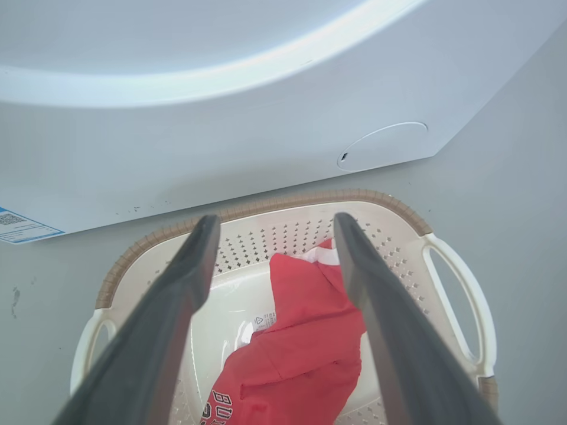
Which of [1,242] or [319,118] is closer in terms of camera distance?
[319,118]

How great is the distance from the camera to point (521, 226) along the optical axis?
42.1 cm

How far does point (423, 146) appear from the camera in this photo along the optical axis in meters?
0.380

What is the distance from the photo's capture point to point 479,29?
20.9 cm

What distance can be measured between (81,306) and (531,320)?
0.593m

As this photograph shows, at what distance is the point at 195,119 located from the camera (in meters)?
0.234

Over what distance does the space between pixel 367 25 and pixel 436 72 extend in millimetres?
91

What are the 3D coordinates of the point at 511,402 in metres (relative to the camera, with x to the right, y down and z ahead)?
(0.275, 0.230, 0.343)

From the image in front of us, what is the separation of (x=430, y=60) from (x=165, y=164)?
254 millimetres

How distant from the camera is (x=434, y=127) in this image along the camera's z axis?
1.104 ft

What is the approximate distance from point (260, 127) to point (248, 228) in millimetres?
99

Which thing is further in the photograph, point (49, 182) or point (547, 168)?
point (547, 168)

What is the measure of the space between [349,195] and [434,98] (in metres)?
0.130

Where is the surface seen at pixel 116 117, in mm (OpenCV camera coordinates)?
(-125, -70, 212)

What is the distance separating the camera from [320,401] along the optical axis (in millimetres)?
295

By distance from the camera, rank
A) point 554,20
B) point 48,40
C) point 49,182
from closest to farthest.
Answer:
point 48,40 → point 554,20 → point 49,182

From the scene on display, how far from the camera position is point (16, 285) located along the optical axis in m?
0.392

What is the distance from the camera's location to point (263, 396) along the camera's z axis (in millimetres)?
270

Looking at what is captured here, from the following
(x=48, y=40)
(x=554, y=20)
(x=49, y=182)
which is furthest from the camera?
(x=49, y=182)

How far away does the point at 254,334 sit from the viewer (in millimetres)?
338

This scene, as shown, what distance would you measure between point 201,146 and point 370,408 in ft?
1.104

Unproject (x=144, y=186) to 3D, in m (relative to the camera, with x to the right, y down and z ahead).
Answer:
(-0.152, -0.028, 0.317)
